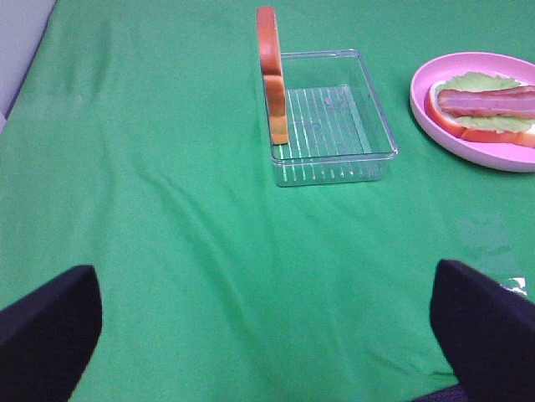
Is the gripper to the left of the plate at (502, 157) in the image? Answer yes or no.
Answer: Yes.
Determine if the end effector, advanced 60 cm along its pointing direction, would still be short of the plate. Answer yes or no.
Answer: No.
